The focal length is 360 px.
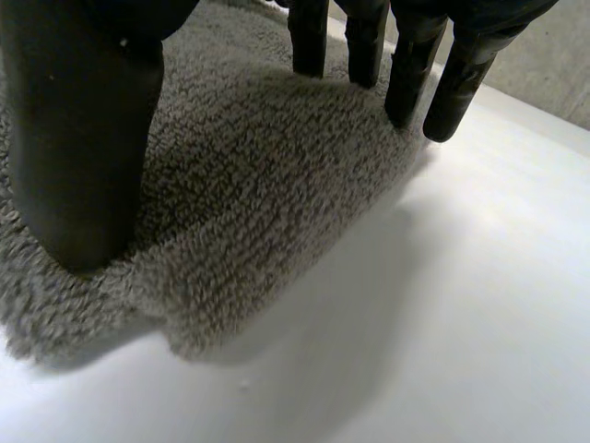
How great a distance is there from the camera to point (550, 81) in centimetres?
50.1

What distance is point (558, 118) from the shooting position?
1.630 feet

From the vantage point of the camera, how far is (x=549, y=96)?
506 mm

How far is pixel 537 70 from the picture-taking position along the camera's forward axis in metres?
0.509

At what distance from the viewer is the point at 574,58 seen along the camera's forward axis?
47.6 centimetres

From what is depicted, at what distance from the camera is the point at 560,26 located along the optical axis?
0.479m

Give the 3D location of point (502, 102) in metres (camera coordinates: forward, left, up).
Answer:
(0.500, -0.293, 0.160)

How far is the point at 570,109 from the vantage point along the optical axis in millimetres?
492

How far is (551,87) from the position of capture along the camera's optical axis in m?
0.502

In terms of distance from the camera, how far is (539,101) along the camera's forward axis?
1.688 feet
